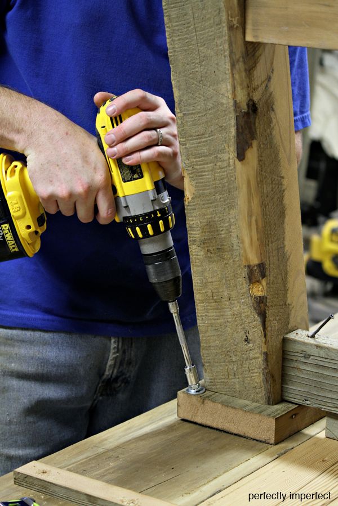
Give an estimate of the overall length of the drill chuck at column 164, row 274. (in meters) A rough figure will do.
0.06m.
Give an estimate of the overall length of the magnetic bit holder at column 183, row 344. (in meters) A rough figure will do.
0.11m.
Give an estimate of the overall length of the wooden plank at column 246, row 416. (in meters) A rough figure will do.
0.17m.
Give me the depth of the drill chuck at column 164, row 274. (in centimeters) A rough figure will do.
116cm.
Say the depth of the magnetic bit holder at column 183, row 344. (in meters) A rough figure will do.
1.17m.
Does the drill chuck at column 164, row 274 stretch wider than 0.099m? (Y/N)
N.
